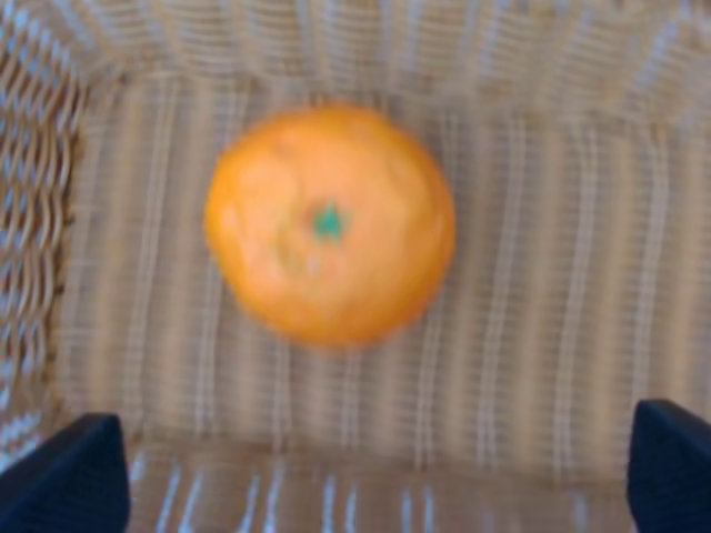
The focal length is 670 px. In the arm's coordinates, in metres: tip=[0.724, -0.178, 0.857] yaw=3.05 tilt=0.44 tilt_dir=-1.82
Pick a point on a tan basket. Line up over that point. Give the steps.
Tan basket: pixel (561, 110)
Spot straight below the gripper: (343, 371)
Error right in the image ≈ 0.083 m
Error up in the image ≈ 0.095 m
Image right, in the arm's axes = (cos(yaw), sin(yaw)) = (cos(3.05), sin(3.05)) = (-0.996, 0.091)
Image up, in the arm's axes = (-sin(yaw), cos(yaw)) = (-0.091, -0.996)
Move = error right × image right + error up × image up = 0.083 × (-0.996, 0.091) + 0.095 × (-0.091, -0.996) = (-0.091, -0.087) m
Goal = tip + move = (0.724, -0.178) + (-0.091, -0.087) = (0.633, -0.265) m
Length of the move = √((-0.091)² + (-0.087)²) = 0.126 m
Already lined up (within 0.02 m)? 0.126 ≥ 0.02, so no
